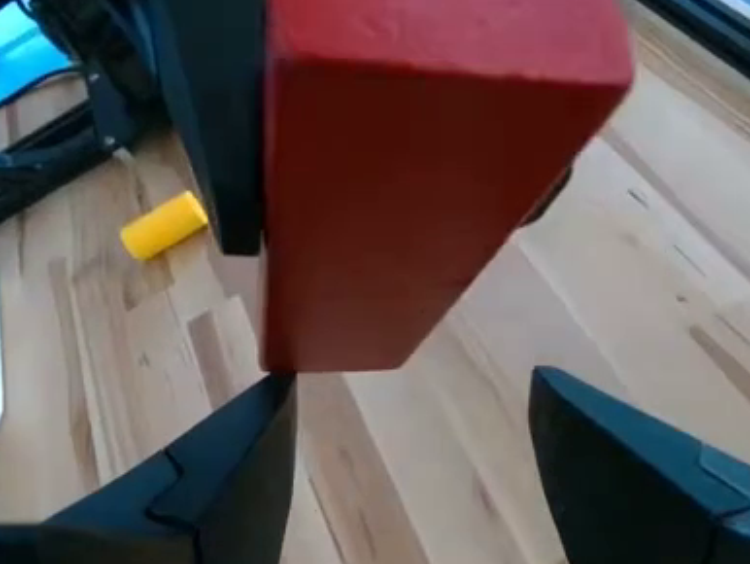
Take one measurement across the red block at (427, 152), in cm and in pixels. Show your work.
Real size ~ 2.9 cm
Edges: (267, 150), (576, 154)
Size in the image = sqrt((576 - 267)**2 + (154 - 150)**2) = 309 px
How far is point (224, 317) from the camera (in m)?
0.445
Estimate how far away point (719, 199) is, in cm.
37.2
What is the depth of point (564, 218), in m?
0.399
